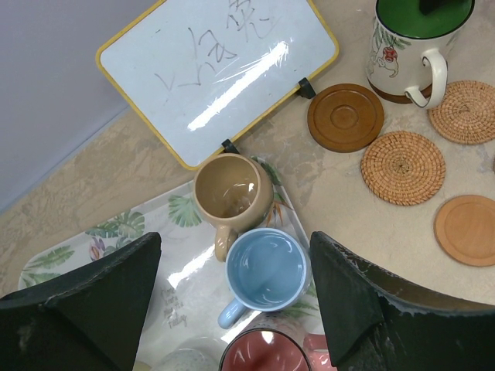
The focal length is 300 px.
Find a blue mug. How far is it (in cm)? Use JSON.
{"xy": [268, 267], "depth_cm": 40.6}
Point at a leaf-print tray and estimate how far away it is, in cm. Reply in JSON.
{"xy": [191, 294], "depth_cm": 42.4}
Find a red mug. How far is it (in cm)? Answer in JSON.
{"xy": [275, 343], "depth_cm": 27.8}
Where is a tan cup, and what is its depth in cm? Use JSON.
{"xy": [233, 187], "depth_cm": 44.0}
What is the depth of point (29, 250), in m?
0.509
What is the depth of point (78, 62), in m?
0.453
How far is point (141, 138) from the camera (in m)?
0.521
